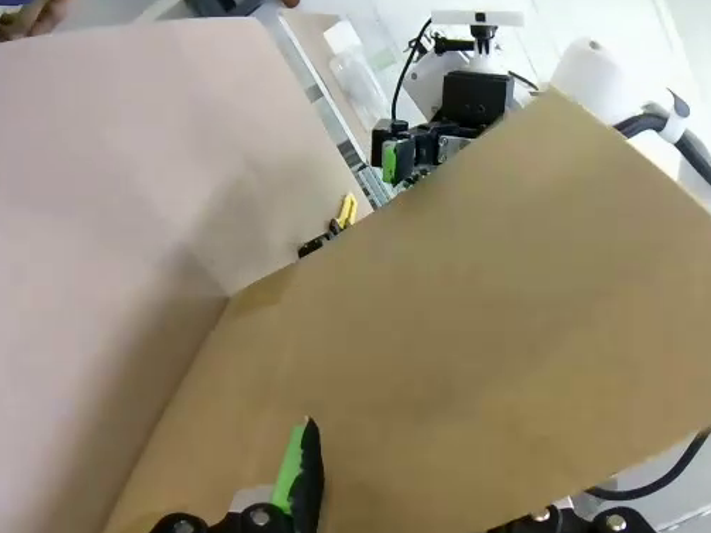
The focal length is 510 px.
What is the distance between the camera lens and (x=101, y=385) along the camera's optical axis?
23.0cm

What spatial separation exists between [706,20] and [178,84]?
2.919m

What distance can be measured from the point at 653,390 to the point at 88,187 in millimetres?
298

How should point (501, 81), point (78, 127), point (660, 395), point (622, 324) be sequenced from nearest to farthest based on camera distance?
point (660, 395) < point (622, 324) < point (78, 127) < point (501, 81)

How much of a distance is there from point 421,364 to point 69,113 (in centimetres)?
26.6

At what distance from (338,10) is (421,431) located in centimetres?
312.5

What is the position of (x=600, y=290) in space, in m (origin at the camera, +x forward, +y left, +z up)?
(0.136, -0.070, -0.006)

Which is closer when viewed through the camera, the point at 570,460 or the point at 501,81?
the point at 570,460

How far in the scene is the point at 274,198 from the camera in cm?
50.6

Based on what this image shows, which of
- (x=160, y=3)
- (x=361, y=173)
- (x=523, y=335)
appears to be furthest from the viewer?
(x=361, y=173)

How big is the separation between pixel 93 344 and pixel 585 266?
0.747ft

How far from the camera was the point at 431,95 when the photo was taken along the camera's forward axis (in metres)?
0.426

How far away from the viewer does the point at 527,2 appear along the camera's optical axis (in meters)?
2.657

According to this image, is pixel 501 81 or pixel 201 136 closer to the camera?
pixel 501 81

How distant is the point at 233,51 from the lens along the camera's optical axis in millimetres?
563

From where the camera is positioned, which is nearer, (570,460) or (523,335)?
(570,460)

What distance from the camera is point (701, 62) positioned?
94.30 inches

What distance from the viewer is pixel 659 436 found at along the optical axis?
0.096m

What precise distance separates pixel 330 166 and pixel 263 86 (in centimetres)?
15.7

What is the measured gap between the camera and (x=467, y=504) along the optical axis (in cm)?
11.8

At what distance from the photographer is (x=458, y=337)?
0.542 ft

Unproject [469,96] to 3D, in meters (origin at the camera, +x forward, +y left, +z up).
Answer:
(0.378, -0.088, 0.132)

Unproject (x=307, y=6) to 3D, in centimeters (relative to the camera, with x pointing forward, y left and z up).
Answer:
(284.1, 29.8, 158.2)
